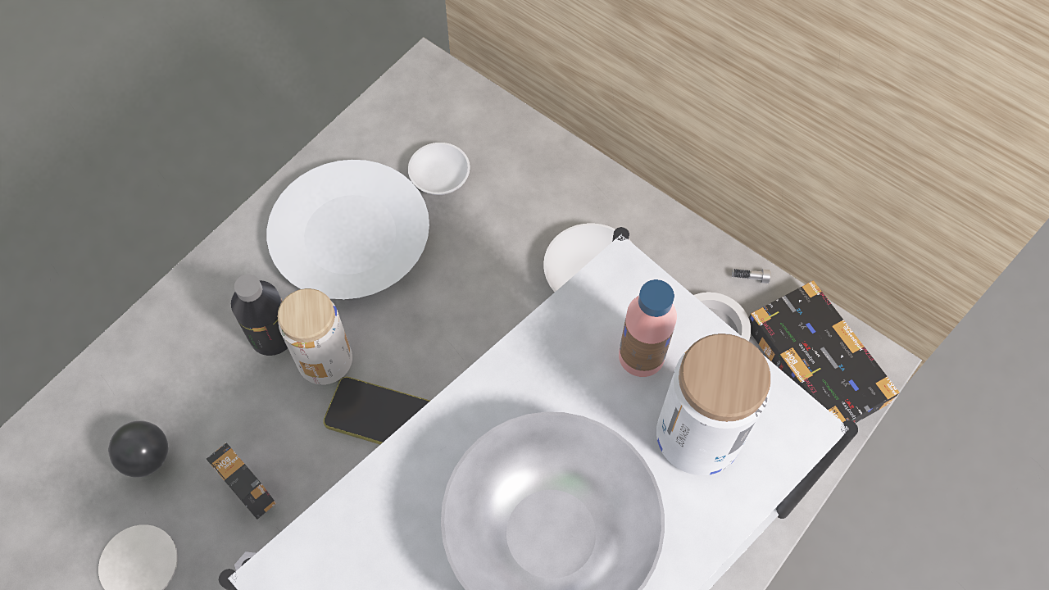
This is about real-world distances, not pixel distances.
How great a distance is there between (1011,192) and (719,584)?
0.539 meters

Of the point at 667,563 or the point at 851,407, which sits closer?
the point at 667,563

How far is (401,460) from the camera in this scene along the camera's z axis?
974mm

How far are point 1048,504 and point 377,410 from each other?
60.19 inches

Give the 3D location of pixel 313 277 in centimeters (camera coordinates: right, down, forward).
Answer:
(-27.6, -2.3, 137.6)

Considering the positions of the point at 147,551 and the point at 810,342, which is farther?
the point at 810,342

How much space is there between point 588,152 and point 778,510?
556 millimetres

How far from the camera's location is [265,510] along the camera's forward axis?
1241 millimetres

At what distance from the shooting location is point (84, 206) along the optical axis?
96.54 inches

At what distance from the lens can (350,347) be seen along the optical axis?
4.336ft

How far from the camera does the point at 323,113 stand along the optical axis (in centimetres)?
257.5

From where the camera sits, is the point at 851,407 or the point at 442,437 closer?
the point at 442,437

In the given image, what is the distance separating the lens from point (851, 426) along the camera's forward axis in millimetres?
990

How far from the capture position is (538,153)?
4.854 feet

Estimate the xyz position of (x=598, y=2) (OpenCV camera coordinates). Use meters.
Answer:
(0.095, -0.374, 1.348)

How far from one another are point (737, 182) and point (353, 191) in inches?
20.67

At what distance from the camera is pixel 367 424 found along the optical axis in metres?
1.288

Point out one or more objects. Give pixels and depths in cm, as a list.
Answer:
- jar (713, 403): 83.8 cm
- phone (370, 410): 129.6 cm
